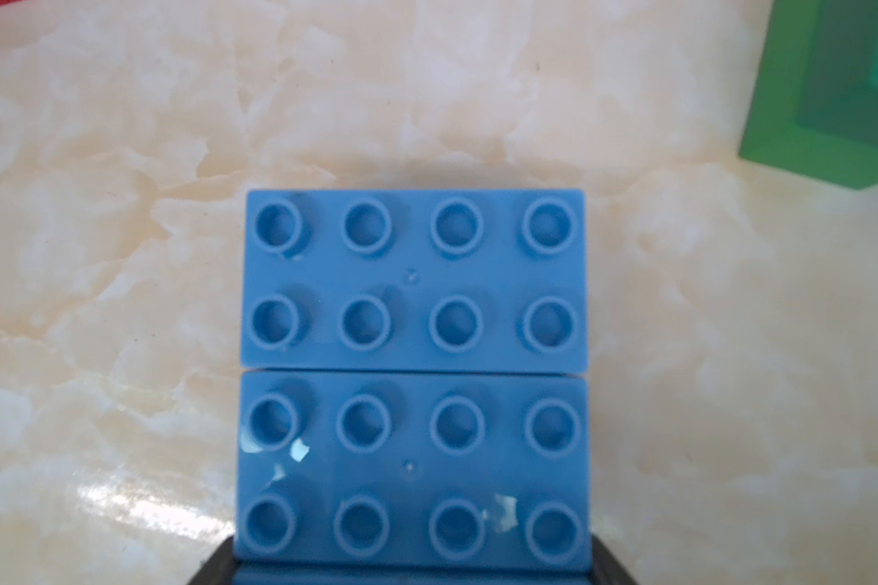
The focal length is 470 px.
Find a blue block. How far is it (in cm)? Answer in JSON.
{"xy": [389, 468], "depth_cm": 8.1}
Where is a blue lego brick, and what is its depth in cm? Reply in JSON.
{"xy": [389, 278], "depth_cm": 8.4}
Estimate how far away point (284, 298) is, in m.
0.082
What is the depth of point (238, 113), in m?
0.131
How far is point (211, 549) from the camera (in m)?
0.122
